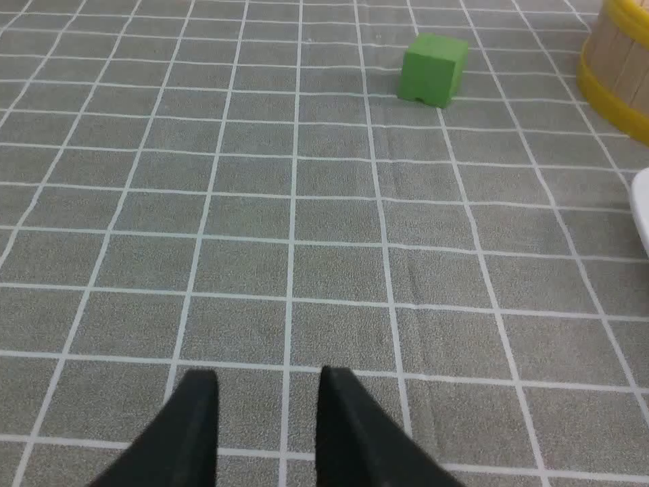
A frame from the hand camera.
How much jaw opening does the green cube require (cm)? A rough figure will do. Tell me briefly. Approximately 4 centimetres.
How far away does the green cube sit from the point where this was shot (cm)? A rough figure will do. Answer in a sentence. It's about 42 centimetres away.
